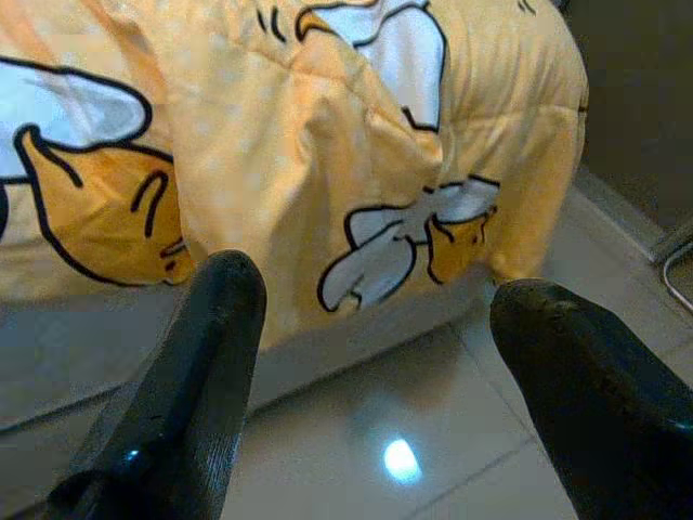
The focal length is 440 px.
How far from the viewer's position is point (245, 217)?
1.029 feet

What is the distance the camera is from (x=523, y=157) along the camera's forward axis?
518 mm

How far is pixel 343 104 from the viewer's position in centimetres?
33.3

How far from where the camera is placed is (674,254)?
1.06 meters

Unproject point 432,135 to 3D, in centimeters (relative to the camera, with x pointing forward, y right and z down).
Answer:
(37.8, 7.3, -10.4)

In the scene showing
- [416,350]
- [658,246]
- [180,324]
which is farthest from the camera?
[658,246]

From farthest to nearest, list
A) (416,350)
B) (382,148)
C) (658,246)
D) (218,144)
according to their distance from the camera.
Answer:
(658,246) > (416,350) > (382,148) > (218,144)

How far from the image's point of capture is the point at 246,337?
0.09 meters

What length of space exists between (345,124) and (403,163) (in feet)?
0.20

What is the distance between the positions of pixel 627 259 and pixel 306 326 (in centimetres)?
100.0

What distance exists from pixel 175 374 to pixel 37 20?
35.0 centimetres

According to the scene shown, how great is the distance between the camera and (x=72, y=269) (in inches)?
12.50

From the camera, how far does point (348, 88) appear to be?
1.099 ft

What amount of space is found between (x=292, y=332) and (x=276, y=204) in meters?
0.15

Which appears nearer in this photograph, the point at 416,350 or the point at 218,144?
the point at 218,144

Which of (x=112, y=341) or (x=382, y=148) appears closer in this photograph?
(x=382, y=148)

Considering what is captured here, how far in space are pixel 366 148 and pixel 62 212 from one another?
0.734 ft

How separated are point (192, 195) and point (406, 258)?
287 mm

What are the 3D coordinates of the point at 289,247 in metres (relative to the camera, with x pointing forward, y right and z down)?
(0.346, -0.045, -0.008)

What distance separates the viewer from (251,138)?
1.032 feet

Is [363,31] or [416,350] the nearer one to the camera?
[363,31]

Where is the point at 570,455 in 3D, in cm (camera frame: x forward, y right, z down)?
(7.8, 4.0, 3.5)

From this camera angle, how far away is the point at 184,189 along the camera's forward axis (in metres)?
0.31
